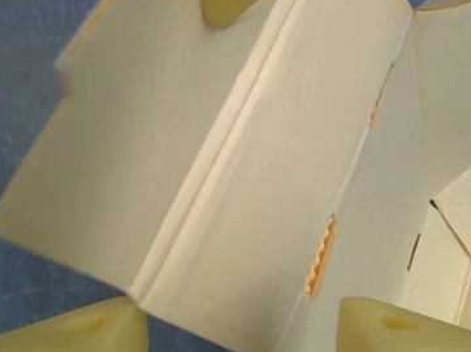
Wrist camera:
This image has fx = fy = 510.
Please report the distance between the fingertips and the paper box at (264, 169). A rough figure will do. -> 0.03 m
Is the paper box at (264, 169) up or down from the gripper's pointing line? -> up
